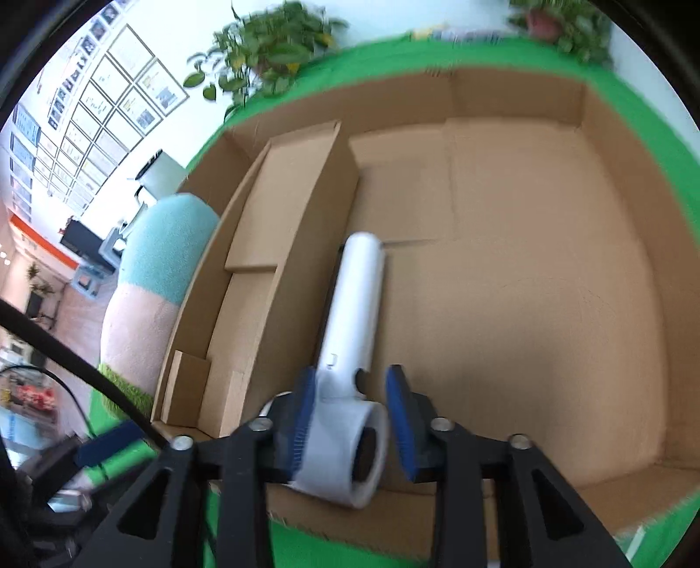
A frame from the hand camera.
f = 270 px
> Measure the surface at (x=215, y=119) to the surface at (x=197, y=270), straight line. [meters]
I get 1.494 meters.
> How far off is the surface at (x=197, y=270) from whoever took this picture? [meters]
Roughly 0.185 meters.
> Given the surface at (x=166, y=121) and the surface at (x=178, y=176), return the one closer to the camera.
Looks like the surface at (x=178, y=176).
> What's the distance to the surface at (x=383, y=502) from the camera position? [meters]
It's 0.119 meters away.
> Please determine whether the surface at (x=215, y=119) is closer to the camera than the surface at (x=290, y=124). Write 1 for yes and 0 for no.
0
